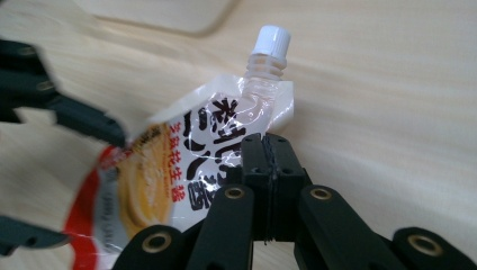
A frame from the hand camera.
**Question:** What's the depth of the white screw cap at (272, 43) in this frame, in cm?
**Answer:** The white screw cap at (272, 43) sits about 10 cm away.

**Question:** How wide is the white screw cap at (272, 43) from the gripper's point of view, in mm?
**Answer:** I'd put it at 13 mm.

